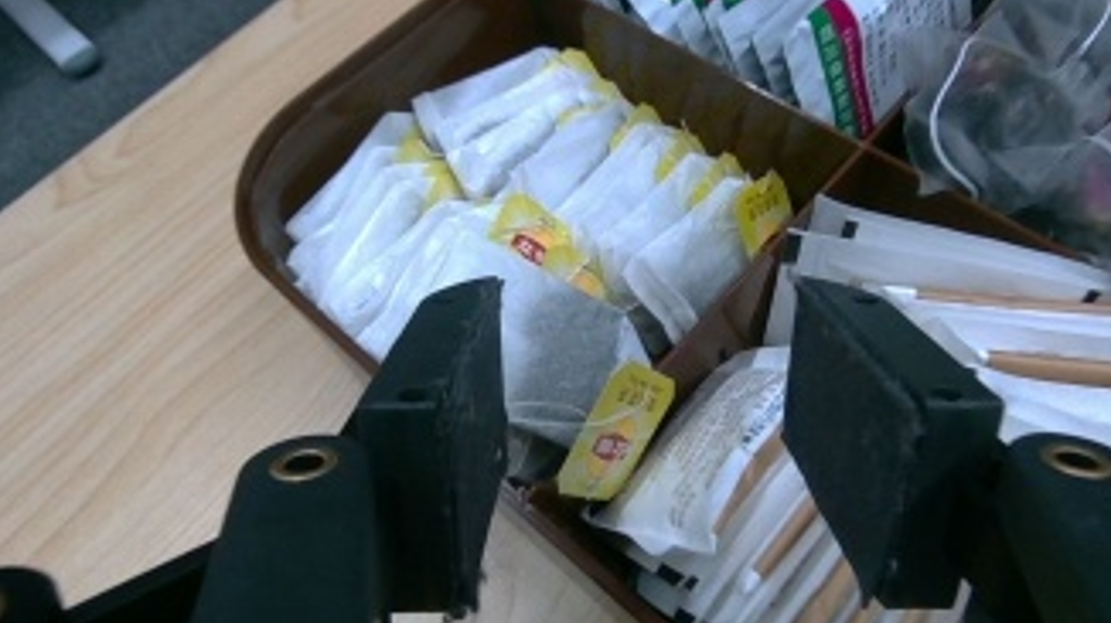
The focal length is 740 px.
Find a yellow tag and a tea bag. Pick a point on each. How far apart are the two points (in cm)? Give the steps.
Yellow tag: pixel (615, 430), depth ≈ 16.5 cm
Tea bag: pixel (560, 359), depth ≈ 17.8 cm
Offset in the image plane ≈ 2.0 cm
Depth offset = 17.8 - 16.5 = 1.3 cm
Distance = √(offset in the image plane² + depth offset²) = √(2.0² + 1.3²) = 2.4 cm
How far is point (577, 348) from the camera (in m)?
0.18
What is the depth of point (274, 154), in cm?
20.0
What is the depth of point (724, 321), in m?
0.18
